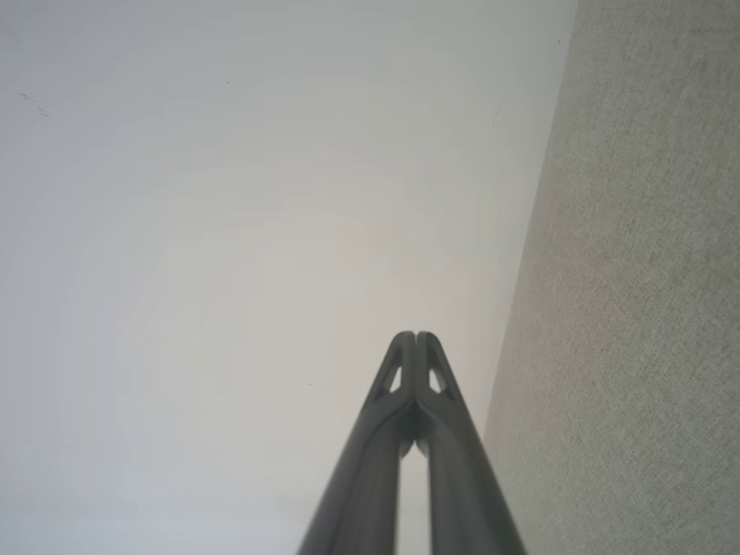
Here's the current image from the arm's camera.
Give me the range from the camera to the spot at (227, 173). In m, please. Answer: 0.501 meters
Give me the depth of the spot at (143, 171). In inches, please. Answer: 19.8 inches
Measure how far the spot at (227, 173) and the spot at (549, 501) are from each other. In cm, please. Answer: 49.8 centimeters
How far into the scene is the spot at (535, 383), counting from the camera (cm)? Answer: 34.3 centimeters
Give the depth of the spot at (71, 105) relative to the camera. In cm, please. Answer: 47.7 centimeters
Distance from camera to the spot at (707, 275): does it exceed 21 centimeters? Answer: No
